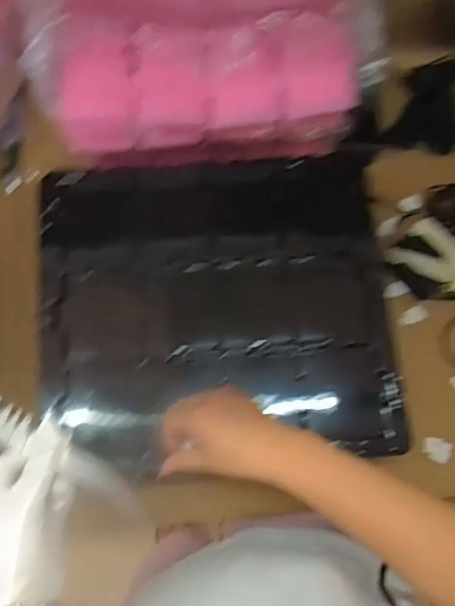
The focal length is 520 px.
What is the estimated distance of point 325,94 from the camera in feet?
1.950

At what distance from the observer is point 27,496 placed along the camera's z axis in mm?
407

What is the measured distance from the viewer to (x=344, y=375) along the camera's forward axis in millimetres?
550

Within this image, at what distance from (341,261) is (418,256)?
0.118 m

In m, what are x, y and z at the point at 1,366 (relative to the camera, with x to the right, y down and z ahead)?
(-0.295, 0.083, 0.677)

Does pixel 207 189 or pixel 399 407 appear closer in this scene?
pixel 399 407

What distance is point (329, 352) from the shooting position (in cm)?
56.4

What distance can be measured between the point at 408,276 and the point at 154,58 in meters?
0.413

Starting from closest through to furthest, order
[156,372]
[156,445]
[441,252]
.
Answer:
[156,445] < [156,372] < [441,252]

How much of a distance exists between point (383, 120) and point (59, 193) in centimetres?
44.7

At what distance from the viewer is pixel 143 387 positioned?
1.833ft

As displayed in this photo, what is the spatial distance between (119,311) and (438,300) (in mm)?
406

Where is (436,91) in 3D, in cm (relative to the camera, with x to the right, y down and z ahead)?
(28.1, -28.4, 71.0)

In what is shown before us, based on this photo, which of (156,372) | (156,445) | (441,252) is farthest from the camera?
(441,252)

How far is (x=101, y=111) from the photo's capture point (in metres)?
0.596

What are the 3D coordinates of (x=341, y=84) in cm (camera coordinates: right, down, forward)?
(12.7, -24.4, 59.0)

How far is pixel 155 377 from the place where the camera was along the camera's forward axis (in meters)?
0.564

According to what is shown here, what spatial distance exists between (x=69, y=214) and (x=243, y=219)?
0.647ft

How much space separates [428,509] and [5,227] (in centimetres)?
59.9

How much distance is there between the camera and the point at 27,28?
0.542 meters

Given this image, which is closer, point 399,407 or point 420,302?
point 399,407

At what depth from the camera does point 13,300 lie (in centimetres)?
69.9

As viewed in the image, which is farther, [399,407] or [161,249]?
[161,249]
